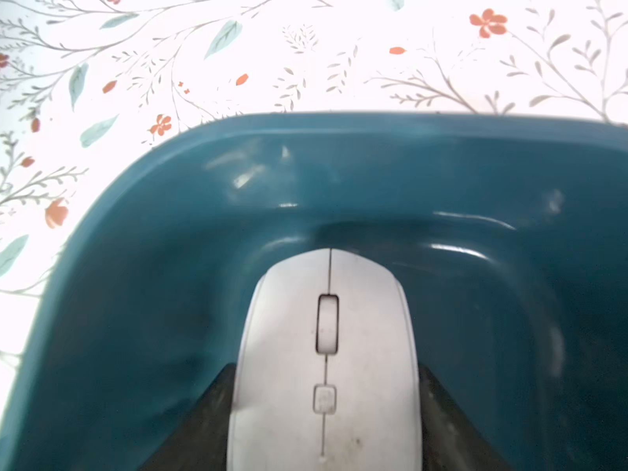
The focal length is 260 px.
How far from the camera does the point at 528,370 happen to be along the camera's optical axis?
0.10 meters

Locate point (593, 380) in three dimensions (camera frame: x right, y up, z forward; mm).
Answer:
(100, -48, 91)

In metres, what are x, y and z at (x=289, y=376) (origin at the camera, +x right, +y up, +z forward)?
(-0.007, -0.039, 0.079)

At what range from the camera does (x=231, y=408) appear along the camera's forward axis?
0.08 metres

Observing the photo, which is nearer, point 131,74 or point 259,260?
point 259,260

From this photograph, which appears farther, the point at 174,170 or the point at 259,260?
the point at 259,260

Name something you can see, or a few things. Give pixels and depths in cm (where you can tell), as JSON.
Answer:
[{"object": "white mouse", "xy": [327, 346], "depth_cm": 8.1}, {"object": "teal storage box", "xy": [358, 163]}]

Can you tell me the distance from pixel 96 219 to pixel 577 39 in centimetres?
21.5

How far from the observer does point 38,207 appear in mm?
160

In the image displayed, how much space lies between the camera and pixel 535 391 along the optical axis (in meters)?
0.10

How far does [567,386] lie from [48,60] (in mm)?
334

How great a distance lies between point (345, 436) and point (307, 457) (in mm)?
12

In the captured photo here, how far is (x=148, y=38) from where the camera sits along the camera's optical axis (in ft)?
0.57

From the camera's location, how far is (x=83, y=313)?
7.2 cm

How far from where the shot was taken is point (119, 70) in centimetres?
17.3

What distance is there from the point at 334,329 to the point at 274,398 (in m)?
0.03

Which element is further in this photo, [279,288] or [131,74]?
[131,74]

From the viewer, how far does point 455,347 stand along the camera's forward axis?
10.6 centimetres
